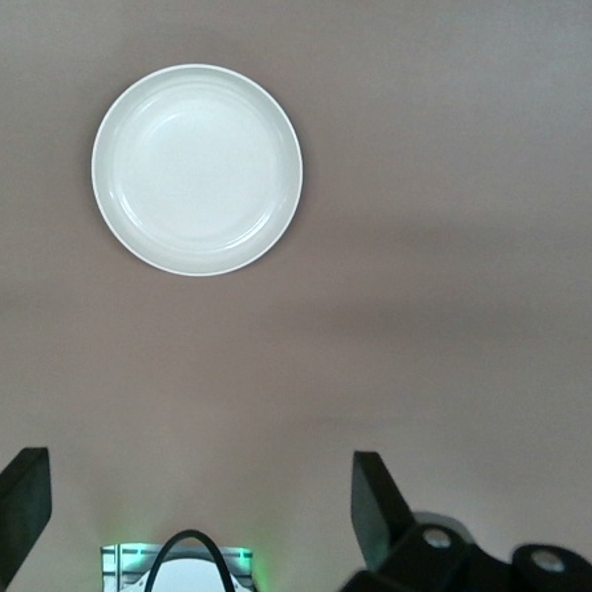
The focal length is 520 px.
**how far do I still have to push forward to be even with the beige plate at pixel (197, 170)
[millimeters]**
353

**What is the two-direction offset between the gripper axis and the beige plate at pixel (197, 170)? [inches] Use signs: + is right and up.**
(-1.1, 4.8)

